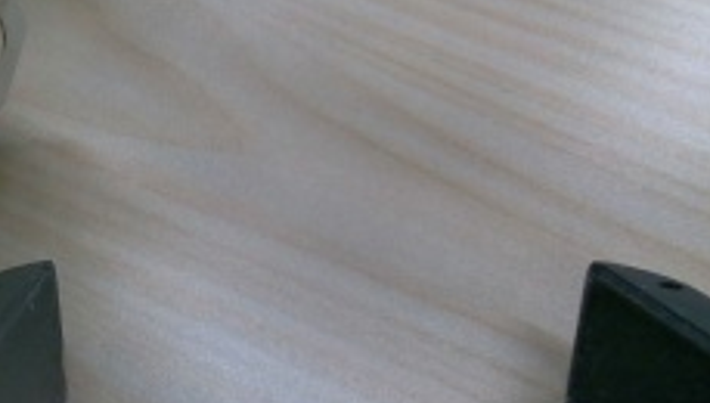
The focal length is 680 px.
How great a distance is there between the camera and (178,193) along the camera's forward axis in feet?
0.404

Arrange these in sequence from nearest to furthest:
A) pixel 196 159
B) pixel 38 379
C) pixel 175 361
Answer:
pixel 38 379 → pixel 175 361 → pixel 196 159

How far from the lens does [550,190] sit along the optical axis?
0.436ft

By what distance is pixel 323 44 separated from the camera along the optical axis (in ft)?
0.486

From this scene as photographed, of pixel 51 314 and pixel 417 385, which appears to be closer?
pixel 51 314

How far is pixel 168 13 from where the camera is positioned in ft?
0.487

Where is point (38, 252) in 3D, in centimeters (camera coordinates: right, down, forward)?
(-5.6, 0.9, 11.3)

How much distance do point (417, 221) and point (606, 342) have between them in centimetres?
4.4

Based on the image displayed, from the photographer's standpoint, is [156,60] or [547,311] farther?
[156,60]

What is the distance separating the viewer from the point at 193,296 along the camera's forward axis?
11.2 centimetres

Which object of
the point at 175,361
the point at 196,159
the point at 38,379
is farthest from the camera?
the point at 196,159

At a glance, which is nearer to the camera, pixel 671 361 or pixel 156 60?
pixel 671 361

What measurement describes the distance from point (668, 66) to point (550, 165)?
0.129 feet

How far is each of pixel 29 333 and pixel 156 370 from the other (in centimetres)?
3.5

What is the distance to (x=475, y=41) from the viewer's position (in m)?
0.153

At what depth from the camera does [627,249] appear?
12.8cm

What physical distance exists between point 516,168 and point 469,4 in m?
0.045

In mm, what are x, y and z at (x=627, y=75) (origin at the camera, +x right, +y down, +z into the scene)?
(55, -25, 152)

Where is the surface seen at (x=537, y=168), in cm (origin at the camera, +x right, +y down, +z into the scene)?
(3.4, -0.6, 13.6)

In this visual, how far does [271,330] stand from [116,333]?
0.026 meters

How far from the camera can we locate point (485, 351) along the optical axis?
0.371ft

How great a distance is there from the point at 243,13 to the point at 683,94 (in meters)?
0.093

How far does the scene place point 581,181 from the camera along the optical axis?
0.443 ft
